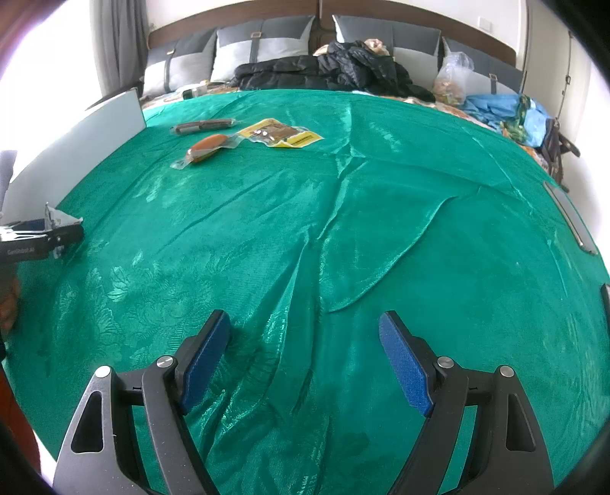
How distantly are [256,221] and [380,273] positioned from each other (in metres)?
0.09

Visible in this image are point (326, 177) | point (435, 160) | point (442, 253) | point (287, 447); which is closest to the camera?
point (287, 447)

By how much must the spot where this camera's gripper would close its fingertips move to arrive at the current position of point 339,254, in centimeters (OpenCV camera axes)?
(2.3, -3.6, 1.9)

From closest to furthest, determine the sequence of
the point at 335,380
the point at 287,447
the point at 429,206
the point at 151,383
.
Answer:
the point at 151,383, the point at 287,447, the point at 335,380, the point at 429,206

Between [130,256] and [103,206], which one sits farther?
[103,206]

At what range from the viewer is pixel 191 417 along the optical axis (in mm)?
85

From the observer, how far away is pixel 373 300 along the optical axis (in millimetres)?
128

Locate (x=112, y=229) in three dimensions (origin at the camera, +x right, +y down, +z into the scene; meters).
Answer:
(-0.181, -0.022, 0.171)

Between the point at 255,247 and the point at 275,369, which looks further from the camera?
the point at 255,247

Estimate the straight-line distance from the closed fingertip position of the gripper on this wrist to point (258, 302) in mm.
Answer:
27

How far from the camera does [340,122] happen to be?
302 mm

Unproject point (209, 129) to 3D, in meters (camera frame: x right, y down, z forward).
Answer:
(-0.138, -0.185, 0.300)

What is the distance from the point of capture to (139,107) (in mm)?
334

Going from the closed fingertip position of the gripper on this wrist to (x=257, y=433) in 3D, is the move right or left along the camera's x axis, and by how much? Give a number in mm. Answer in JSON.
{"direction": "left", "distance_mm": 22}

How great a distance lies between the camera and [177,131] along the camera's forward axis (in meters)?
0.30

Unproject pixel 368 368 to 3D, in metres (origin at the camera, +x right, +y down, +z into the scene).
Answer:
(0.033, 0.057, 0.104)

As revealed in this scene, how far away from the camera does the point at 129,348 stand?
0.344 ft

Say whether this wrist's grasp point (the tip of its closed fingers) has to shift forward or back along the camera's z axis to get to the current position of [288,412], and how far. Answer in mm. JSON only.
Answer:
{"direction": "back", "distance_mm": 39}

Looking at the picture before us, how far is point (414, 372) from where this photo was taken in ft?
0.23

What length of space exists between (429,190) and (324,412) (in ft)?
0.66

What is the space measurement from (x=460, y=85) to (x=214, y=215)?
1298mm

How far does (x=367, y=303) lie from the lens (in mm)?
127

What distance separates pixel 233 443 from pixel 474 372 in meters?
0.11

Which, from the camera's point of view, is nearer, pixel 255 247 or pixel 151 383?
pixel 151 383

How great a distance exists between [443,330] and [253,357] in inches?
4.15

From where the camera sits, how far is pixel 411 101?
677mm

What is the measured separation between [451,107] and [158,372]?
1.26 metres
